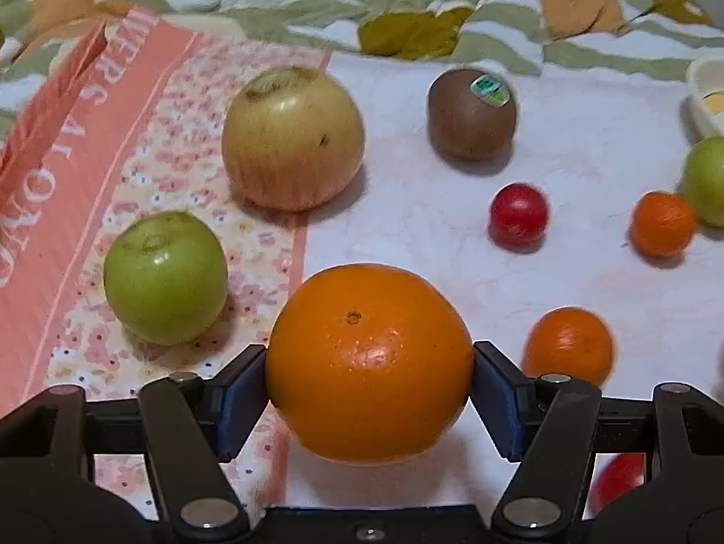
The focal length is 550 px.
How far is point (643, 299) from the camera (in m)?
0.246
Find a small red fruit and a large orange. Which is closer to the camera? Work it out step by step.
Small red fruit: pixel (518, 214), depth: about 25.3 cm
Large orange: pixel (368, 369), depth: about 12.4 cm
Compare the depths: 12.4 < 25.3
Closer: large orange
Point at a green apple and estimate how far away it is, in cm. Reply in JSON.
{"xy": [165, 270], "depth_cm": 19.2}
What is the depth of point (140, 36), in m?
0.389
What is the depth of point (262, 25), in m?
0.732
